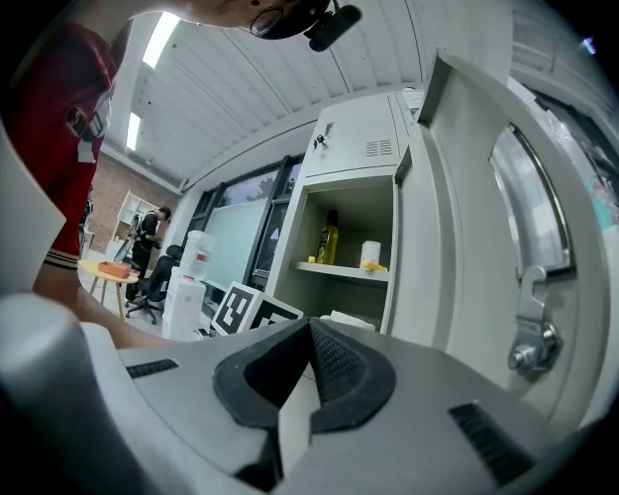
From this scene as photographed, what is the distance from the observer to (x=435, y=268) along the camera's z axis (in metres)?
0.117

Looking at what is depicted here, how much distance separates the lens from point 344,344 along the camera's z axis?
0.071 m

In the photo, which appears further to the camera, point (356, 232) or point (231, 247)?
point (231, 247)

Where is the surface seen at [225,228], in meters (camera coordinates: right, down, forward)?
(-1.297, -0.295, 2.103)

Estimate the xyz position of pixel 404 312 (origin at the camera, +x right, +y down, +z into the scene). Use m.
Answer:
(0.139, 0.096, 0.187)

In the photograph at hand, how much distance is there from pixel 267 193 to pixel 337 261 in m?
1.575

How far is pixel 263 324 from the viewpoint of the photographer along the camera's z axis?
0.144m

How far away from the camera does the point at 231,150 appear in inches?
81.29

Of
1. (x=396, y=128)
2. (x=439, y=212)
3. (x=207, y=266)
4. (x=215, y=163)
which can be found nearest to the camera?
(x=439, y=212)

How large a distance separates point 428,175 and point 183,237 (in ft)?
13.141

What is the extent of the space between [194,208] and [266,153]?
2.469 meters

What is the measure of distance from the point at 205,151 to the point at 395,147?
129.92 inches

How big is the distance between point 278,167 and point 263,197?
1.634 feet

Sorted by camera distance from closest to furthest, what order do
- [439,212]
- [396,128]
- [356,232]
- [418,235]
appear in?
[439,212], [418,235], [396,128], [356,232]

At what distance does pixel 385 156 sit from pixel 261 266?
1.358 m

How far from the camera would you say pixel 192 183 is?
2.912 meters

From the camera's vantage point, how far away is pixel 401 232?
255mm

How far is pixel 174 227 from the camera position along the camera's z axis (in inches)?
105.12

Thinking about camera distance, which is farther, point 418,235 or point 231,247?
point 231,247

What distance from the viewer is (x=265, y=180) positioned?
2.025 meters

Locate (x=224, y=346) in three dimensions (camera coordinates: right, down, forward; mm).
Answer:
(-45, 53, 64)

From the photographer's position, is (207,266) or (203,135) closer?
(207,266)

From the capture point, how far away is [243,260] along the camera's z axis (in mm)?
1671
